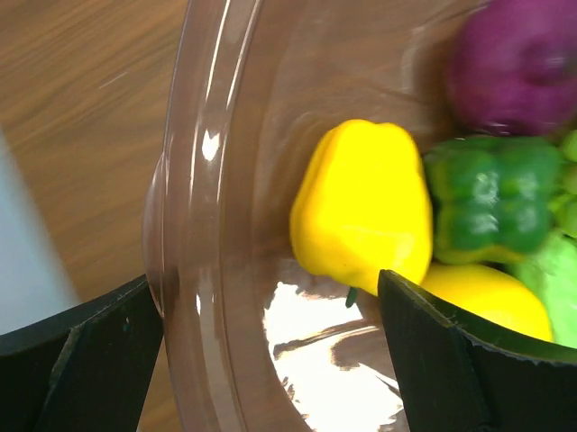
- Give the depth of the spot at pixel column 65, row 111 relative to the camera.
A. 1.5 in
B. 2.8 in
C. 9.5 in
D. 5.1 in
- C
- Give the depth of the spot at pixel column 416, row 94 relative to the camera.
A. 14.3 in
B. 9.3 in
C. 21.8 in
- B
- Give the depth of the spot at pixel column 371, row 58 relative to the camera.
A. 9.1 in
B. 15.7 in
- A
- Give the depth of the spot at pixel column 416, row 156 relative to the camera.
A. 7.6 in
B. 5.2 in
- A
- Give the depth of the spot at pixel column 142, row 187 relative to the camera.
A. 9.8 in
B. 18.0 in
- A
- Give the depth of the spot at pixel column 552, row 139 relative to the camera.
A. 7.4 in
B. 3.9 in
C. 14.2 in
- A
